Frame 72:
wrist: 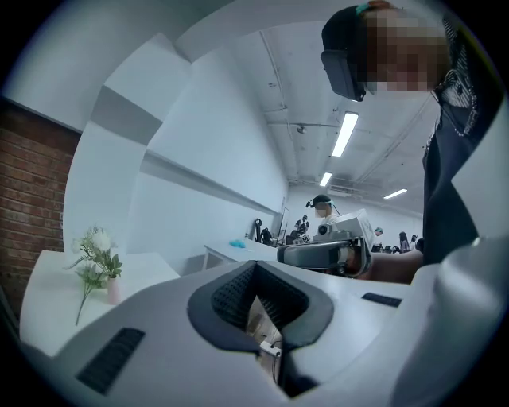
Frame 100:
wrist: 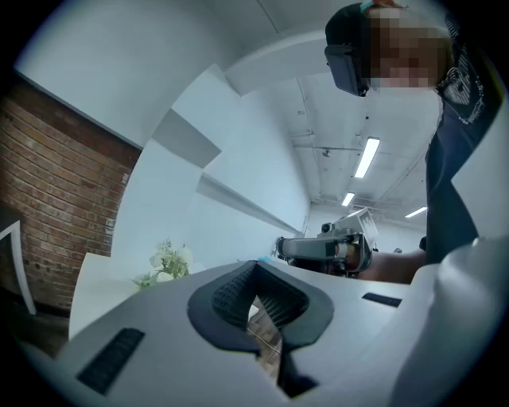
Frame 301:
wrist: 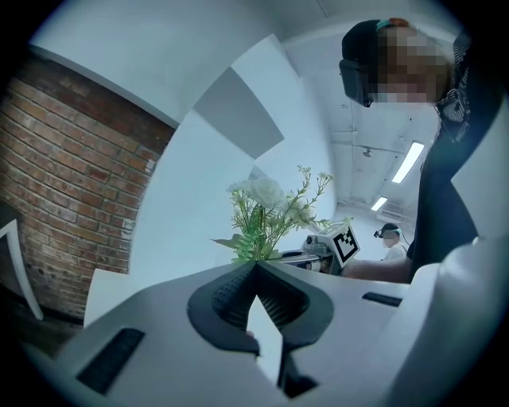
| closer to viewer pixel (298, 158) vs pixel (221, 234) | pixel (221, 234) |
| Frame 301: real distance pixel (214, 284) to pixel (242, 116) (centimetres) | 57.4 |
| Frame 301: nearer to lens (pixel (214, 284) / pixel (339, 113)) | pixel (214, 284) |
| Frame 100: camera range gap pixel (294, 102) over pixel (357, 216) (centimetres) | 138.0 |
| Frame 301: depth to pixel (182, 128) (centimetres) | 37.7 |
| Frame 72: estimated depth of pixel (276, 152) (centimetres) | 310.7 |
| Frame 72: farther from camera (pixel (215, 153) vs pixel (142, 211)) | pixel (215, 153) |
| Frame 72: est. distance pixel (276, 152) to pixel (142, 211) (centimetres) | 313.7 |
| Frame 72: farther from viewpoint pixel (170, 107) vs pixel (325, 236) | pixel (170, 107) |
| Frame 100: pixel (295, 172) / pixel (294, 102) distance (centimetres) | 157.8 |
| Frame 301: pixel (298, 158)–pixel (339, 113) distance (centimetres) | 136.1 |
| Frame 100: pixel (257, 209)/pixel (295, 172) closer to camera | pixel (257, 209) |
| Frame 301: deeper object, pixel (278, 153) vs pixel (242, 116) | pixel (278, 153) |
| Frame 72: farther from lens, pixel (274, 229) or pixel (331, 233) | pixel (274, 229) |
